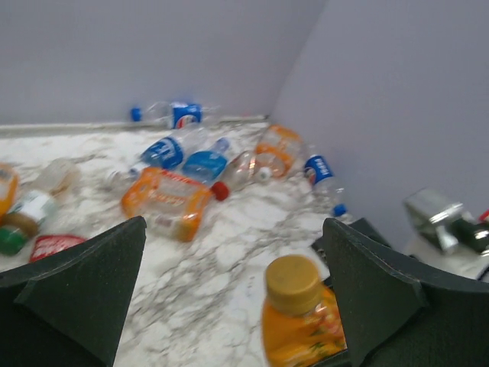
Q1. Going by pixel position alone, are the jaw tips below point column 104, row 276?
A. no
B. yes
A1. A

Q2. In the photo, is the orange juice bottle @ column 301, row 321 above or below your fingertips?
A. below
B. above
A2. A

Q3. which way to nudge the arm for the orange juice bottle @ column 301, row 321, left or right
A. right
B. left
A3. A

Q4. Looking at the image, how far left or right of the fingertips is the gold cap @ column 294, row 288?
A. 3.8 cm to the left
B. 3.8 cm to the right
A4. B

